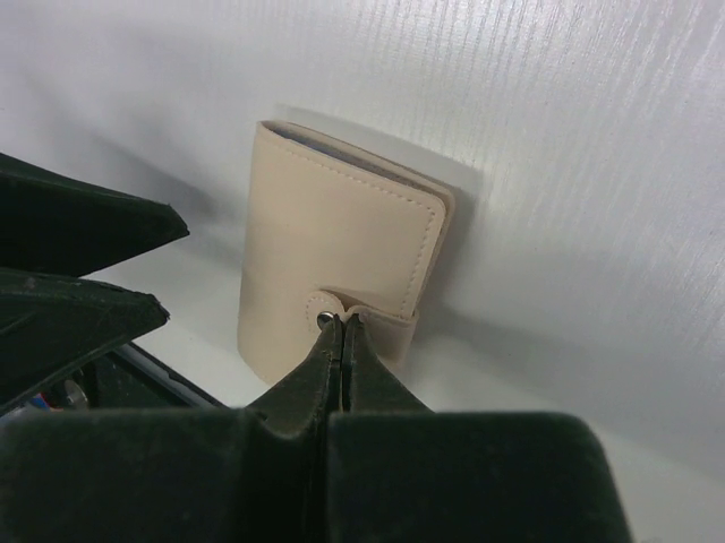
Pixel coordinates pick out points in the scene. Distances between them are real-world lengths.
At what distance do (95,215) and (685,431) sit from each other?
21.3cm

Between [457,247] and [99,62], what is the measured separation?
0.624 ft

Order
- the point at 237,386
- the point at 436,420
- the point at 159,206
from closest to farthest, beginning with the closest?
the point at 436,420 < the point at 159,206 < the point at 237,386

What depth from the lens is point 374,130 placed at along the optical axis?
0.148 meters

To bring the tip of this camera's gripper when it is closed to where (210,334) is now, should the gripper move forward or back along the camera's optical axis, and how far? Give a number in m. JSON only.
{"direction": "forward", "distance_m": 0.087}

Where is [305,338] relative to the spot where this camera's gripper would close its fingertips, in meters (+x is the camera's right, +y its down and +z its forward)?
(-0.017, 0.005, 0.018)

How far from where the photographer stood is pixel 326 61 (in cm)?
14.9

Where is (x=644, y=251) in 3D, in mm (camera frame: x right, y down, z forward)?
(76, -6, 120)

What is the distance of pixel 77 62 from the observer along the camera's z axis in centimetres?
21.6

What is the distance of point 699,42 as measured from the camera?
0.329 feet

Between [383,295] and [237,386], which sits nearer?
[383,295]

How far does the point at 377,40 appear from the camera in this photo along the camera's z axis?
137 mm

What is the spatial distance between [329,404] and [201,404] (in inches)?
8.41

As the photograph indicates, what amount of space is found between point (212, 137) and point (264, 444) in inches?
6.81

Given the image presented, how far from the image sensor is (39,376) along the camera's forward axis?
0.146 meters

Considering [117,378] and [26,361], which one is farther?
[117,378]

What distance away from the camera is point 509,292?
0.471 ft

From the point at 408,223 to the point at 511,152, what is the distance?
0.036 m

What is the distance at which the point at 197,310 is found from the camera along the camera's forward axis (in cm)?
23.4

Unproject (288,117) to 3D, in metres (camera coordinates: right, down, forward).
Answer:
(-0.029, -0.058, 0.164)

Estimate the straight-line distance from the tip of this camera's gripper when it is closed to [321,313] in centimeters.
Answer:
1.2

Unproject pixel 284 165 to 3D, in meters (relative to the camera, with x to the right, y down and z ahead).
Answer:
(-0.027, -0.036, 0.148)

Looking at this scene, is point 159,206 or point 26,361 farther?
point 159,206

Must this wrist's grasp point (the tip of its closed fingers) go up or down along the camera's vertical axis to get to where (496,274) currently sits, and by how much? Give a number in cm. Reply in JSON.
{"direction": "up", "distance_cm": 1.9}

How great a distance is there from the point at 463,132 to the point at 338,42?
0.052m

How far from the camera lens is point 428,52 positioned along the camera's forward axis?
13.1 centimetres

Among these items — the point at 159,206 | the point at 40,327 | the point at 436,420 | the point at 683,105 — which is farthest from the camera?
the point at 159,206
